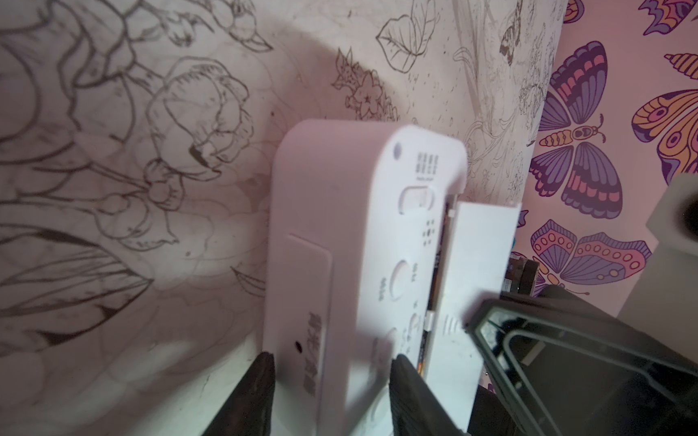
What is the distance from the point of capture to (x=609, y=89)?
0.549 meters

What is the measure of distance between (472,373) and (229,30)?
6.21 inches

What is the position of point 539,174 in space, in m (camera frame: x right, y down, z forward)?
(0.411, -0.090, 0.617)

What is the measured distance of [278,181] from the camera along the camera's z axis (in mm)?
90

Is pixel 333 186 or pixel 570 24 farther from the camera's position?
pixel 570 24

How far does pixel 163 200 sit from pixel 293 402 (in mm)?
73

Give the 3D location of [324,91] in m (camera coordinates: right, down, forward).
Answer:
(-0.011, -0.049, 0.112)

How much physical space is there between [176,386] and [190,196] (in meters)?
0.059

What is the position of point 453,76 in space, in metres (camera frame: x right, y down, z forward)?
(0.076, -0.099, 0.206)

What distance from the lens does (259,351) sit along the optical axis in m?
0.111

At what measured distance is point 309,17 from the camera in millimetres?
99

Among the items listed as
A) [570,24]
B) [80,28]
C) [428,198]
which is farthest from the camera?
[570,24]

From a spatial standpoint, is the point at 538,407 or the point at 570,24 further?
the point at 570,24

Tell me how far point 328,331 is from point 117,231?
0.061 m

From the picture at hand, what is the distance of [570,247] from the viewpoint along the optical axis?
0.587 meters

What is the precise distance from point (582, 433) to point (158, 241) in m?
0.172

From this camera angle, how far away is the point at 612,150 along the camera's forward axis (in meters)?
0.547

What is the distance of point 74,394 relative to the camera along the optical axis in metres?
0.066

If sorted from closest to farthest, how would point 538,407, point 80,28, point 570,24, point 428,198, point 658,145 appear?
1. point 80,28
2. point 428,198
3. point 538,407
4. point 658,145
5. point 570,24

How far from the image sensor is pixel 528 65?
0.392 m

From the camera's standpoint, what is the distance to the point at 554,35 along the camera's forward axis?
524 millimetres
